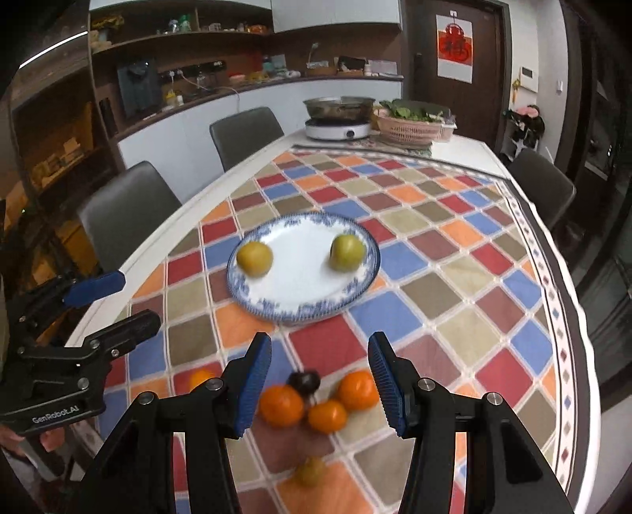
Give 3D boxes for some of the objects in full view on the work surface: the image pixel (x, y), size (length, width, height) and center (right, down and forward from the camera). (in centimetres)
orange fruit: [330, 416]; [3.3, 2.7, 2.7]; [1.1, 14.3, 18.4] cm

